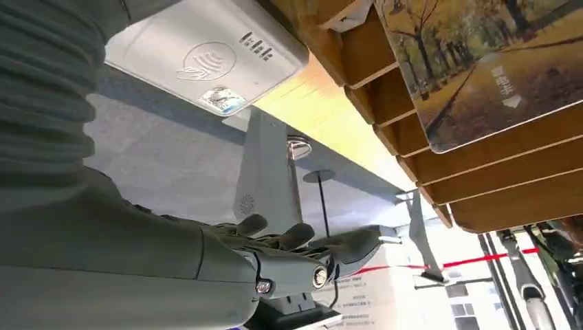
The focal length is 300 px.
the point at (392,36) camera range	116 millimeters
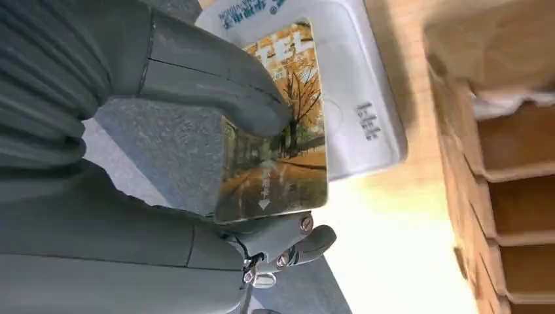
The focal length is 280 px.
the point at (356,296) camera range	311 millimeters
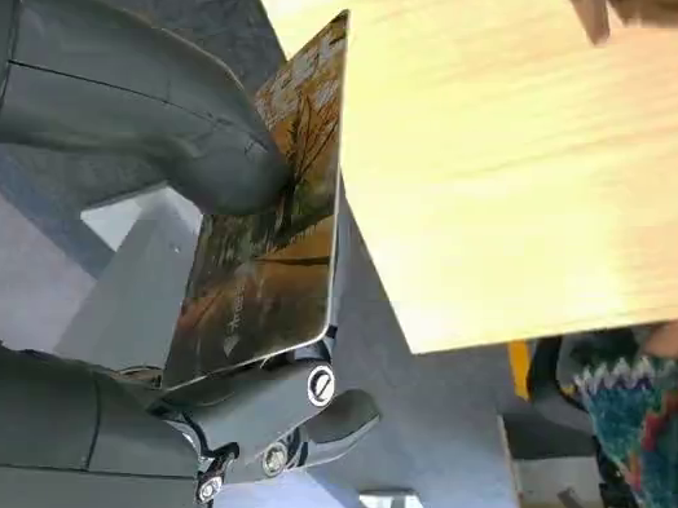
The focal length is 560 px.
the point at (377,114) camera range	319 millimeters
